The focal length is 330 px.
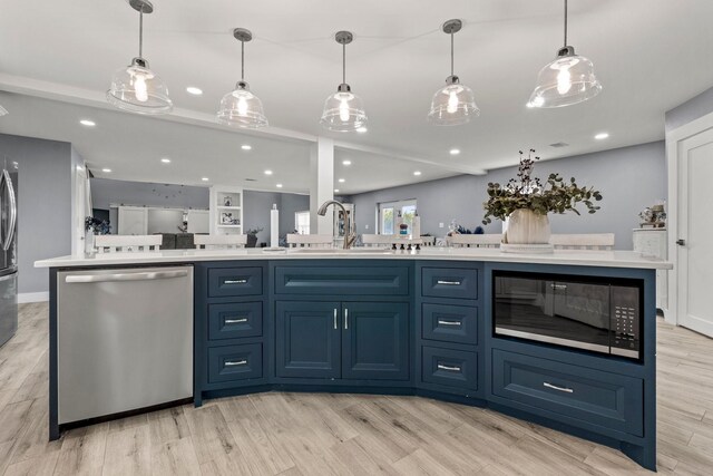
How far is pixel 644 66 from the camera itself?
9.27 feet

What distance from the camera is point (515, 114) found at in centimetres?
395

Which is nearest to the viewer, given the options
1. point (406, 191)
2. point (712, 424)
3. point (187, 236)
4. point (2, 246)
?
point (712, 424)

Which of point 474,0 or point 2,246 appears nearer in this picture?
point 474,0

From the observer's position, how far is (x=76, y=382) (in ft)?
5.34

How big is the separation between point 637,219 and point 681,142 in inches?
80.2

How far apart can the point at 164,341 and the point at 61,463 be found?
0.60 metres

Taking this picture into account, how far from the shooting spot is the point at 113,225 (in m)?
10.4

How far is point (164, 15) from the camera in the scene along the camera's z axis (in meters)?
2.13

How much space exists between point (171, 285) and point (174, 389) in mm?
585

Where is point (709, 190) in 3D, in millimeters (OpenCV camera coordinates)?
(3518, -478, 3297)

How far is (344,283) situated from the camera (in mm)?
2021

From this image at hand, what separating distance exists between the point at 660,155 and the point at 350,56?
17.2 ft

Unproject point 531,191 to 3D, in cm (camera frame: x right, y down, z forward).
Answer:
(104, -28, 195)

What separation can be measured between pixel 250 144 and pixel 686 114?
18.2 feet

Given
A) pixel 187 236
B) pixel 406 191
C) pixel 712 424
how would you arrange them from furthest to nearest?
pixel 406 191 > pixel 187 236 > pixel 712 424

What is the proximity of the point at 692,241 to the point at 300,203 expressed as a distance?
1073cm

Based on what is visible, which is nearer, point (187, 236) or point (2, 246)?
point (2, 246)

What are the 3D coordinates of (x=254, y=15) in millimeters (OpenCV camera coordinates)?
(-662, -1448, 2146)

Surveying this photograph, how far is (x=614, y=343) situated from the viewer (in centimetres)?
149

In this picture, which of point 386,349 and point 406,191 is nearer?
point 386,349

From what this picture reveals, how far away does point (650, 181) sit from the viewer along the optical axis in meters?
5.16

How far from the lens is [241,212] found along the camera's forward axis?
975cm
